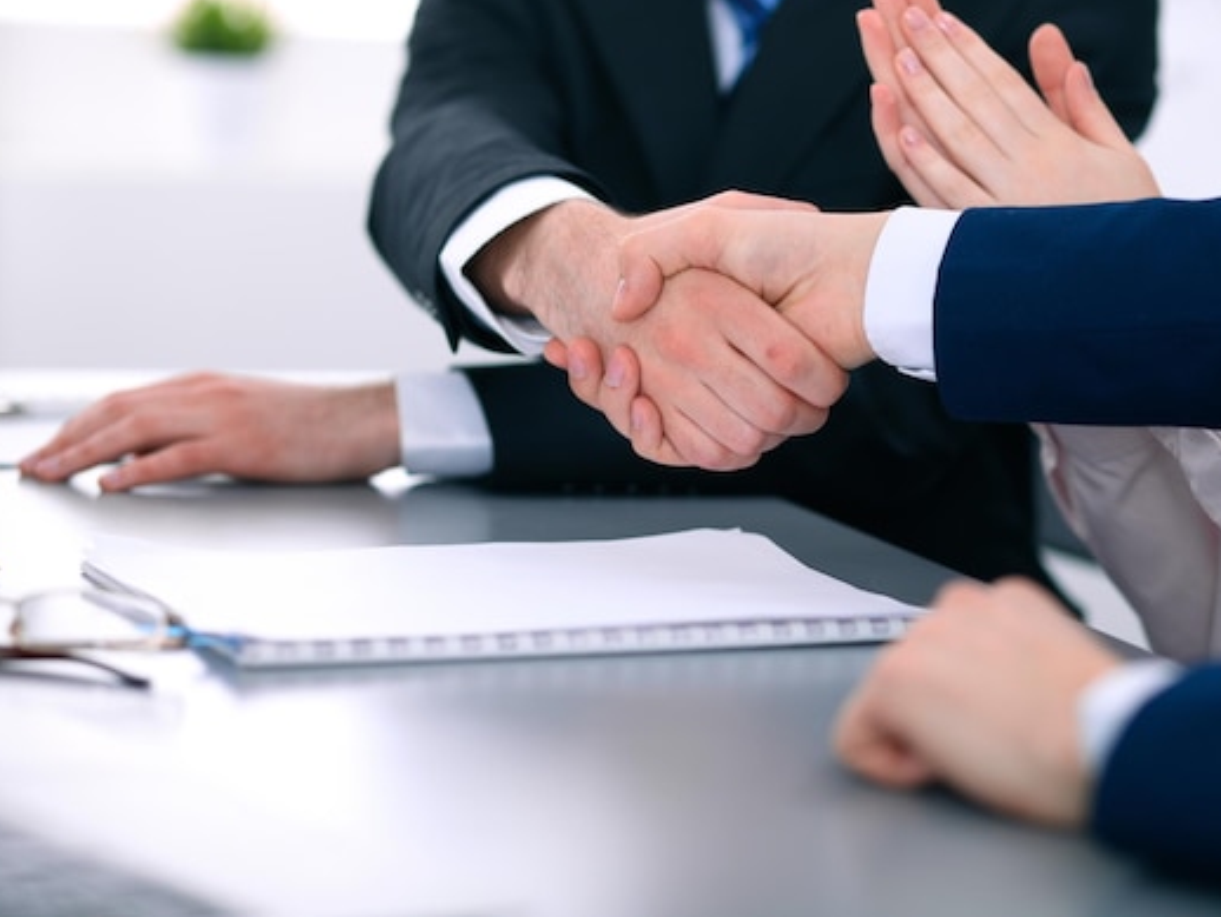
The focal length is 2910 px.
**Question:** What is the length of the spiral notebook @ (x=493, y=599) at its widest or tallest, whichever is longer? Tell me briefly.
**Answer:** At its longest, the spiral notebook @ (x=493, y=599) measures roughly 33 cm.

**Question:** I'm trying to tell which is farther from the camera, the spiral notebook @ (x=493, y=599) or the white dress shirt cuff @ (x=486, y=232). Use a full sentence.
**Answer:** Comparing how far the spiral notebook @ (x=493, y=599) and the white dress shirt cuff @ (x=486, y=232) are from the camera, the farther is the white dress shirt cuff.

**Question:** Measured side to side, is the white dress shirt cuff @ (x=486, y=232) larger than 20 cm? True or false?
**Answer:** false

